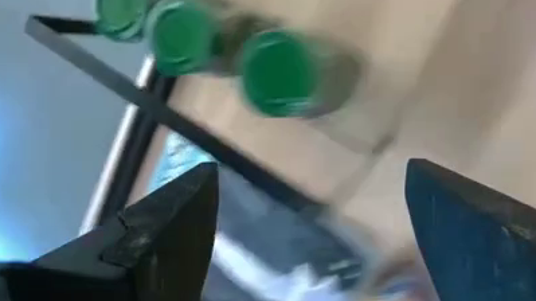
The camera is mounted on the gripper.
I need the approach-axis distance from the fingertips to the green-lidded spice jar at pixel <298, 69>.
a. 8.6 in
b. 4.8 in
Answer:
b.
